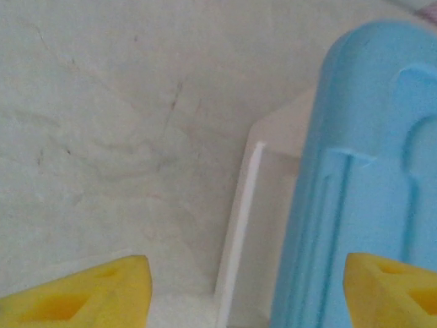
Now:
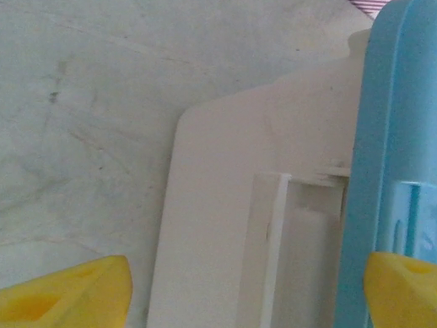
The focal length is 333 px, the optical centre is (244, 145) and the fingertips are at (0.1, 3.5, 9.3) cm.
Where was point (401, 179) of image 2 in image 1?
[330, 146]
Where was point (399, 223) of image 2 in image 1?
[327, 179]
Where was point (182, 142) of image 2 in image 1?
[253, 138]
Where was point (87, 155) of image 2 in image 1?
[190, 145]
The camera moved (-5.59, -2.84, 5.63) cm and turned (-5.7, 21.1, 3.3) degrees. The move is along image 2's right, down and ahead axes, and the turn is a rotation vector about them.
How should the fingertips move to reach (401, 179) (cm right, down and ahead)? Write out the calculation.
Match in image 1: (330, 146)
Lens distortion: small
Without the rotation = (330, 146) rotated by (5.7, -21.1, -3.3) degrees = (204, 111)
Shift in x = 204 - 401 = -197 px
Pixels from centre = 204 - 244 = -40 px
Depth = (focal length · move right - pixels from centre · move ahead) / shift = (333 · (-5.59) - (-40) · 5.63) / (-197) = (-1861.47 - (-225.2)) / (-197) = -1636.27 / (-197) = 8.3 cm
Right of the camera = (x - centre x) · depth / focal length = (401 - 244) · 8.3 / 333 = 3.9 cm
Down from the camera = (y - centre y) · depth / focal length = (179 - 145) · 8.3 / 333 = 0.8 cm
Offset = (right, down, depth) - fingertips = (3.9, 0.8, 8.3) - (0.1, 3.5, 9.3) = (3.8, -2.7, -1.0) cm
Would closing now pinch that exact spot? no
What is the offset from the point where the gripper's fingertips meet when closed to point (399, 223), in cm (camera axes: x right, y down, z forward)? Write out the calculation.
Match in image 1: (327, 179)
Lens distortion: small
Without the rotation = (327, 179) rotated by (5.7, -21.1, -3.3) degrees = (203, 144)
Shift in x = 203 - 399 = -196 px
Pixels from centre = 203 - 244 = -41 px
Depth = (focal length · move right - pixels from centre · move ahead) / shift = (333 · (-5.59) - (-41) · 5.63) / (-196) = (-1861.47 - (-230.83)) / (-196) = -1630.64 / (-196) = 8.3 cm
Right of the camera = (x - centre x) · depth / focal length = (399 - 244) · 8.3 / 333 = 3.9 cm
Down from the camera = (y - centre y) · depth / focal length = (223 - 145) · 8.3 / 333 = 1.9 cm
Offset = (right, down, depth) - fingertips = (3.9, 1.9, 8.3) - (0.1, 3.5, 9.3) = (3.8, -1.6, -1.0) cm
Would closing now pinch that exact spot? maybe
